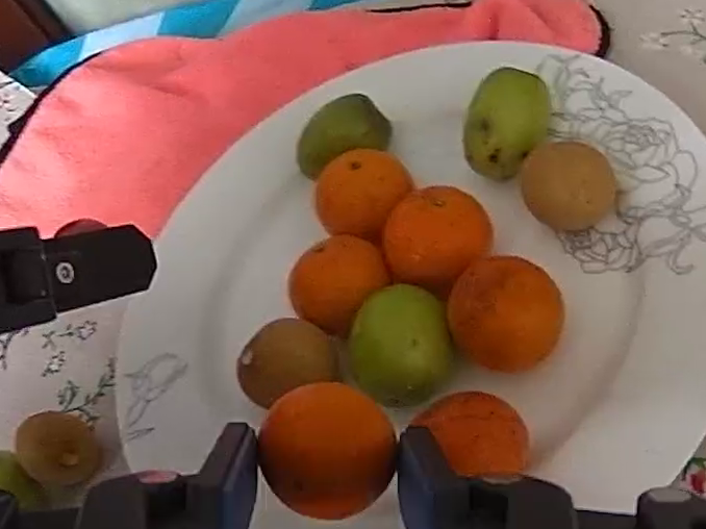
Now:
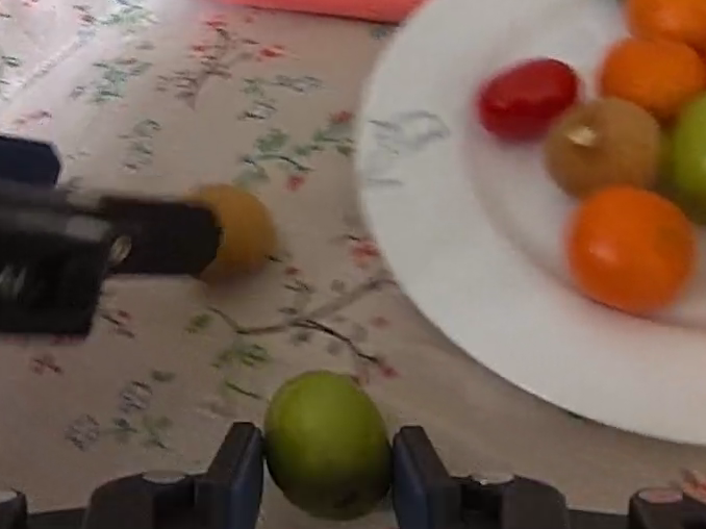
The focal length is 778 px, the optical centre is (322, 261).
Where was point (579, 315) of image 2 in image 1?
[302, 519]
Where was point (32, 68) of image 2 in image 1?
out of view
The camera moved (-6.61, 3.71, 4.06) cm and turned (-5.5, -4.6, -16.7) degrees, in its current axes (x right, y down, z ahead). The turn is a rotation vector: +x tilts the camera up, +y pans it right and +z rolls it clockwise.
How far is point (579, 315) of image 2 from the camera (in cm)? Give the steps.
Match in image 1: (302, 519)
Lens distortion: too large to triangulate
Depth: about 17.4 cm
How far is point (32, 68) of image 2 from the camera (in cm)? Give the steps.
Match in image 1: out of view, so can't triangulate
Depth: about 36.2 cm
